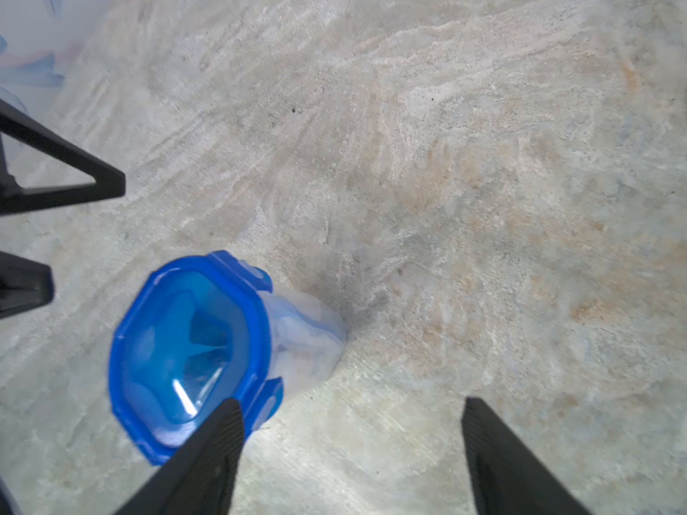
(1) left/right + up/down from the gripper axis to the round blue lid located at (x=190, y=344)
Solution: Left by 0.084 m / down by 0.026 m
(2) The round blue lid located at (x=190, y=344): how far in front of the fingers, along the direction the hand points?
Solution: About 0.053 m
